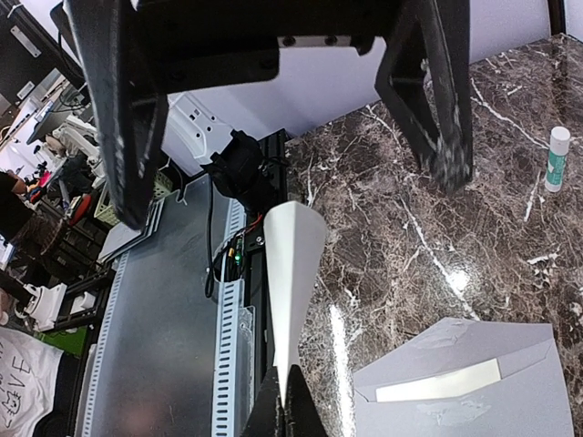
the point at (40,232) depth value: 1.818 metres
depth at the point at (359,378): 0.299 metres
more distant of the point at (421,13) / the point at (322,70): The point at (322,70)
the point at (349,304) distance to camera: 0.366 metres
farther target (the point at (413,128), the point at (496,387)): The point at (496,387)
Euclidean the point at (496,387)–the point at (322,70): 0.596 metres
